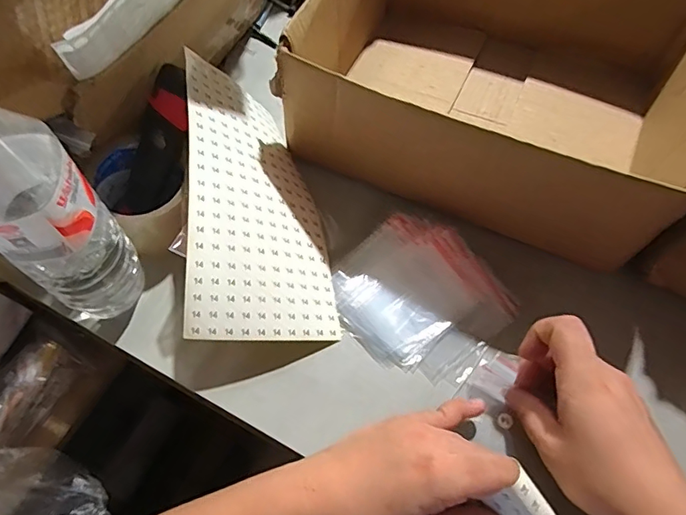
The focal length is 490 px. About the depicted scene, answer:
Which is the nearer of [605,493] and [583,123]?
[605,493]

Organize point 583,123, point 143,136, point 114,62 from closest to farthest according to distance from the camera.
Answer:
point 114,62 < point 143,136 < point 583,123

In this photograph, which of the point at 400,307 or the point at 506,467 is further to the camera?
the point at 400,307

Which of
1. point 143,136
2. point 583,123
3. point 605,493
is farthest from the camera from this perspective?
point 583,123

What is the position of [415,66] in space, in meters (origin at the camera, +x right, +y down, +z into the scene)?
(0.076, -0.202, 0.524)

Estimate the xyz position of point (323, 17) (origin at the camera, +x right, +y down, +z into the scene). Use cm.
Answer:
(-1.7, -20.2, 40.9)

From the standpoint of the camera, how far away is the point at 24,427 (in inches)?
15.70

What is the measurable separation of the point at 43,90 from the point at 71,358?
235 millimetres

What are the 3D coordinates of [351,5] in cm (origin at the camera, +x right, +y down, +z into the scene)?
(0.7, -23.7, 45.9)

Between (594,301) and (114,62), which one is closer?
(114,62)

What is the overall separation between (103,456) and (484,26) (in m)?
0.744

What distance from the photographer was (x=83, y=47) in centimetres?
30.2

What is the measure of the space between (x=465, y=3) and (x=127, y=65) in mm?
362

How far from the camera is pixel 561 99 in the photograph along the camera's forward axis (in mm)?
507

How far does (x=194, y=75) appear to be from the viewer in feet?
1.265

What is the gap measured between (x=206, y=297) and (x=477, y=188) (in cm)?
22.0

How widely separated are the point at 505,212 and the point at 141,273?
30.0 cm

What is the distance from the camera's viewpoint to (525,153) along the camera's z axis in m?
0.339

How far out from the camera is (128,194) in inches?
15.92

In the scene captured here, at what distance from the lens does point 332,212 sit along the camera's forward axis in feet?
1.442

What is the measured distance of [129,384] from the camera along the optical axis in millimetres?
673

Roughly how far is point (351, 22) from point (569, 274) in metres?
0.303

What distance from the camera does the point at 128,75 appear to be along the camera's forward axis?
36.7cm
